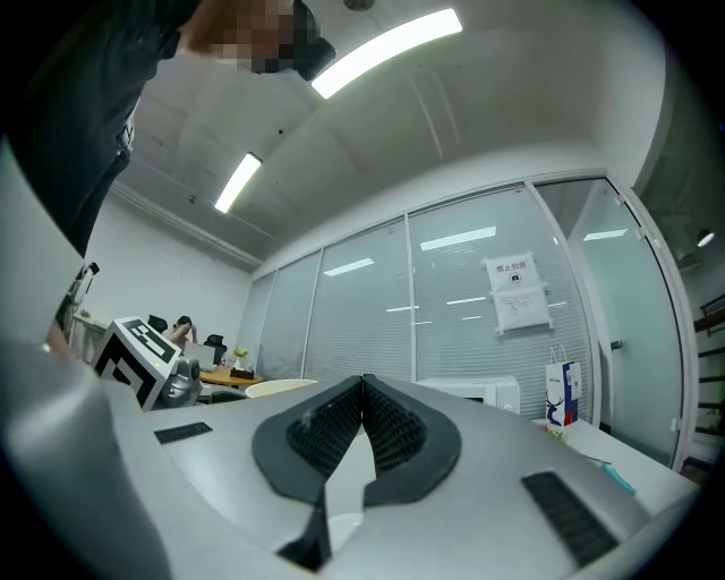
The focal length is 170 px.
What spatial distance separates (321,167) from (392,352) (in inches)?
103.99

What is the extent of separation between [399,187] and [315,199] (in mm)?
1624

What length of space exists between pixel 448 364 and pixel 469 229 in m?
0.954

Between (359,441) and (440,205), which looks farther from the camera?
(440,205)

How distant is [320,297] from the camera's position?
70.26 inches

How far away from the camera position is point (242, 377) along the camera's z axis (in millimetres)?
1506

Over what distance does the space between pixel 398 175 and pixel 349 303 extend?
1608 millimetres

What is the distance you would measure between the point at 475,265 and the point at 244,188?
3660 millimetres

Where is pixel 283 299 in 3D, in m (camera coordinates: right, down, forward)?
(-1.075, 0.112, 2.234)

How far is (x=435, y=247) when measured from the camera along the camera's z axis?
4.011ft

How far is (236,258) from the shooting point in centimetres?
334.0

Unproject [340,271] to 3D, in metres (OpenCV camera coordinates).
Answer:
(-0.223, -0.208, 1.747)

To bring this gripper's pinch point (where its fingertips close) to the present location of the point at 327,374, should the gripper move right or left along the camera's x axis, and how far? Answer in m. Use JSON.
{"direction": "left", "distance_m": 0.286}

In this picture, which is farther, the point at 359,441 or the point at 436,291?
the point at 436,291

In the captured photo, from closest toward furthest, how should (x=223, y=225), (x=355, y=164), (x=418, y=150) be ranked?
(x=418, y=150) < (x=355, y=164) < (x=223, y=225)

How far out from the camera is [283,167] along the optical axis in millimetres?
2193

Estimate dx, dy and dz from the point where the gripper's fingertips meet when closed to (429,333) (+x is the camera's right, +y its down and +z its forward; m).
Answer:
(0.440, 0.216, 0.931)

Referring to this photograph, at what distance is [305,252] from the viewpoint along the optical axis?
232.8 cm

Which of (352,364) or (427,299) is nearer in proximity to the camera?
(427,299)

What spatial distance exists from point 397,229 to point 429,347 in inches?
41.41

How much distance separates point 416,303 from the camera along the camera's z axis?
1.164 metres

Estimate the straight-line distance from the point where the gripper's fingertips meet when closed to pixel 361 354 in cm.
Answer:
123.6

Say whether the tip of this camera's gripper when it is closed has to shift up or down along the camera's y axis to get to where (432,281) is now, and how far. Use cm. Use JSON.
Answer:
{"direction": "up", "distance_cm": 12.3}

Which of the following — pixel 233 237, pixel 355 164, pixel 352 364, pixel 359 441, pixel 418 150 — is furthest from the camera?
pixel 233 237

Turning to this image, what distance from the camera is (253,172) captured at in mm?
1555

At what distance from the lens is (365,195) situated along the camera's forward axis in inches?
78.92

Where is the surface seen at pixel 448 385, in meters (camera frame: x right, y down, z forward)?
(0.316, 0.347, 0.547)
